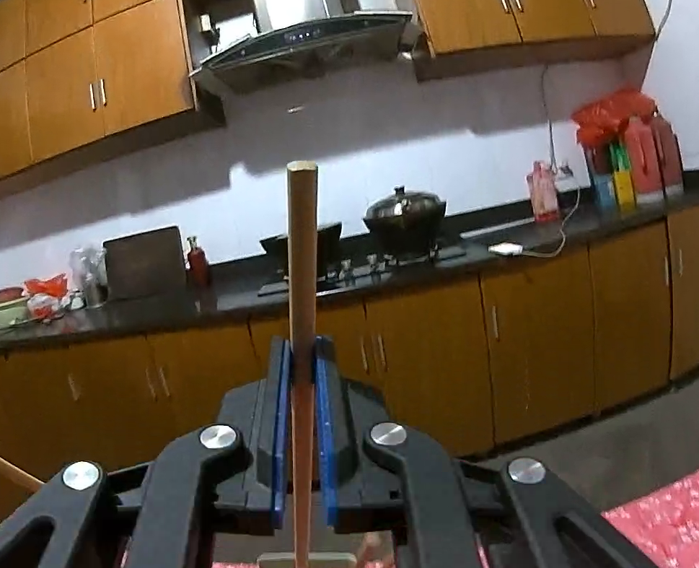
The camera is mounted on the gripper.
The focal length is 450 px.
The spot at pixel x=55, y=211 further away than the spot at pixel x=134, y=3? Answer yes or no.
Yes
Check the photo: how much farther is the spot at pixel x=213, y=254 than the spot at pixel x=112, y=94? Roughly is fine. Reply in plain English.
That's about 0.5m.
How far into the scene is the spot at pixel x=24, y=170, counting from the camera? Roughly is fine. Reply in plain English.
Maybe 1.5m.
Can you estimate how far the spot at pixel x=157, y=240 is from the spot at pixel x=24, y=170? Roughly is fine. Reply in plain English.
The distance is about 0.7m.
